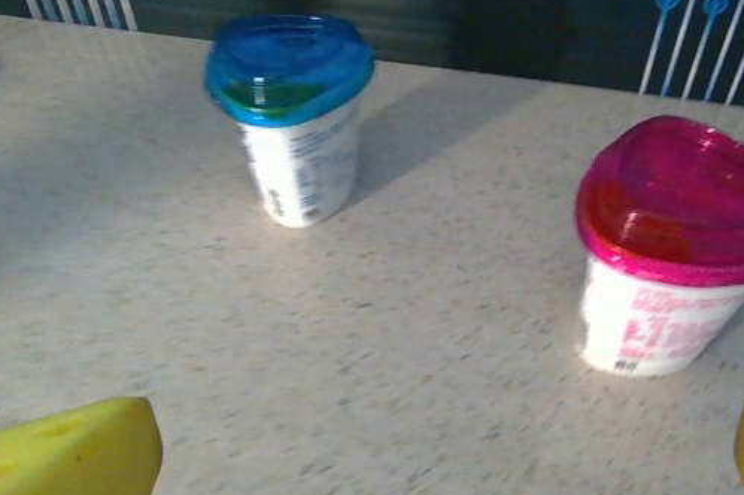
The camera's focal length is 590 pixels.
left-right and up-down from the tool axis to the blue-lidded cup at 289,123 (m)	left by 0.08; down by 0.02
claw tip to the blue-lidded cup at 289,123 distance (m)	0.24
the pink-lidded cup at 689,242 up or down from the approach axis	down
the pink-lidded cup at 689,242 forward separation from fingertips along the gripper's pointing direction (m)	0.13
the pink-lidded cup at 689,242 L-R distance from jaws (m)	right by 0.10
